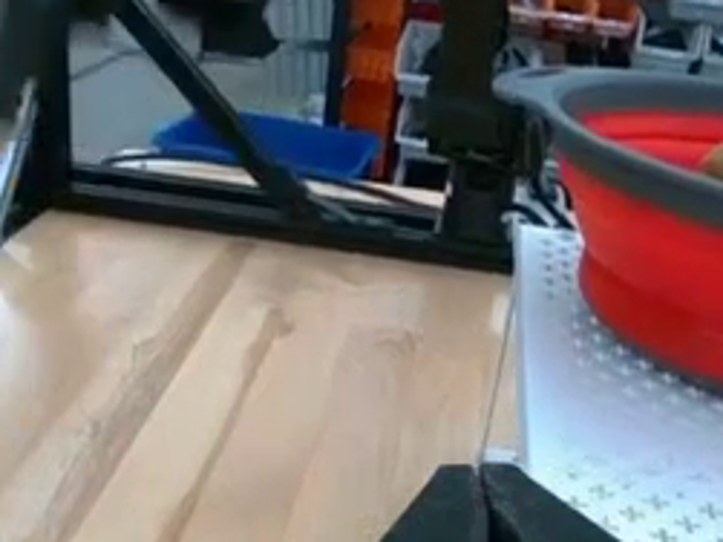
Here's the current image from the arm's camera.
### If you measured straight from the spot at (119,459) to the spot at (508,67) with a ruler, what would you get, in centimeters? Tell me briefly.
About 39.3 cm apart.

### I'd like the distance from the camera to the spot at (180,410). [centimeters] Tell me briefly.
52.6 cm or so.

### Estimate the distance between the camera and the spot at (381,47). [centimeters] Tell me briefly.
That's 296.1 cm.

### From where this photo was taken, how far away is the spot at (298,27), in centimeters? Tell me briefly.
Looks like 307.8 cm.

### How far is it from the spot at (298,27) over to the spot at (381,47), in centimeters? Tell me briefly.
About 30.5 cm apart.

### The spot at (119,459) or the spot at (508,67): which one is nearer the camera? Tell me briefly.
Going with the spot at (119,459).

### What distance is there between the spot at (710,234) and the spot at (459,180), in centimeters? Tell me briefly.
Approximately 49.4 cm.

